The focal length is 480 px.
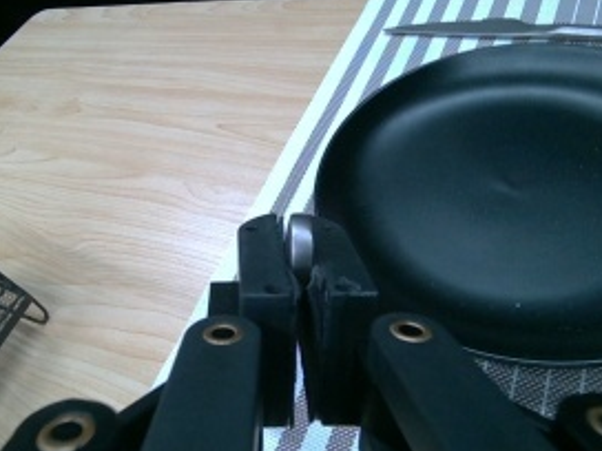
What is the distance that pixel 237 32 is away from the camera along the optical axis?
0.467 meters

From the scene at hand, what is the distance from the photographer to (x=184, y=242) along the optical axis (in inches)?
12.87

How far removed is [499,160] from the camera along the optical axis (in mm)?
294

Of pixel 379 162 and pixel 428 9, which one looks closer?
pixel 379 162

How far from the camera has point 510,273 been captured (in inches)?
9.98

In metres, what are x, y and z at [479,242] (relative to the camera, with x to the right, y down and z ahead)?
(0.093, 0.009, 0.267)

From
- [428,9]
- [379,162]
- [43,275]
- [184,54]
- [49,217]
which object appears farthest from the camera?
[184,54]

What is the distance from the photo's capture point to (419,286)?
25.6 centimetres

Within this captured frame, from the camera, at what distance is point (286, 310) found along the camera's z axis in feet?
0.252

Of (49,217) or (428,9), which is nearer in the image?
(49,217)

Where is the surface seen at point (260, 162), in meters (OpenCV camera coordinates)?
(-0.031, -0.047, 0.354)

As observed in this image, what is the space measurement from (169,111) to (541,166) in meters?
0.293

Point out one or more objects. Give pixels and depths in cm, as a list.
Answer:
- black plate [532,177]: 28.2 cm
- metal knife [552,29]: 35.5 cm

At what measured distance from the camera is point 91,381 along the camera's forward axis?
281 millimetres

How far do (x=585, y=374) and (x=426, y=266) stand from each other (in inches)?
3.26

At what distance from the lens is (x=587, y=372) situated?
0.227 meters

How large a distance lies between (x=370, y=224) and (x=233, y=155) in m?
0.133

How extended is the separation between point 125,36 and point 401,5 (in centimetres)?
30.3
